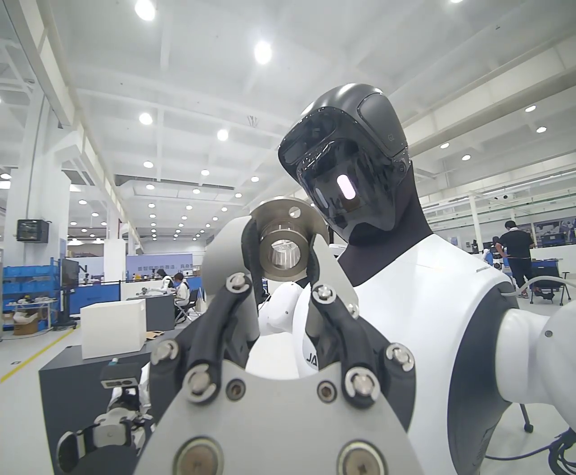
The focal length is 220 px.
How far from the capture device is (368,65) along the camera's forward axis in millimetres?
4114

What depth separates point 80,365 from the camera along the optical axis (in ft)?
2.861

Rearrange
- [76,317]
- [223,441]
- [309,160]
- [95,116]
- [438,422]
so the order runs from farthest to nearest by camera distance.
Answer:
[76,317], [95,116], [309,160], [438,422], [223,441]

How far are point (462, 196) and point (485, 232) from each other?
132.4 centimetres

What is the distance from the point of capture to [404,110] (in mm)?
5141

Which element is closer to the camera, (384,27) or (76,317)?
(384,27)

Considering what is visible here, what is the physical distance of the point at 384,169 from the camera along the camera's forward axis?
0.289 m

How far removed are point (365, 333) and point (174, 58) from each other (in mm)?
5216

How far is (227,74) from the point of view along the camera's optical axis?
13.164ft

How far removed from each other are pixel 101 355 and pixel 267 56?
15.861 feet

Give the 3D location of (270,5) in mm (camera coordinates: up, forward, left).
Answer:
(3619, 3059, 154)

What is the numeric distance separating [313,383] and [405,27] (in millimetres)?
5551

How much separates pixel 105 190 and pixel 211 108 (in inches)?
157.21

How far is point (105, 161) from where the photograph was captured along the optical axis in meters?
5.845

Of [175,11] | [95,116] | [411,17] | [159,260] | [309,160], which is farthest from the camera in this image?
[159,260]

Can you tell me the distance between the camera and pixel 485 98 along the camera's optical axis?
427.2 centimetres

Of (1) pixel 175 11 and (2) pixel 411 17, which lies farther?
(2) pixel 411 17

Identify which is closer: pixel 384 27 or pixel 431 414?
pixel 431 414

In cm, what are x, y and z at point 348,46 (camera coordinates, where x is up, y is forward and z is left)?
(352.9, 371.7, -122.6)

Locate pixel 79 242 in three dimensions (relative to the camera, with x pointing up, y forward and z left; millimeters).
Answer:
(-69, 6905, 6774)

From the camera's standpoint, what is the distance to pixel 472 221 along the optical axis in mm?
6625

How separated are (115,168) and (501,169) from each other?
1129.8 cm

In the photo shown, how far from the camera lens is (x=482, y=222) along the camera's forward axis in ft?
21.361
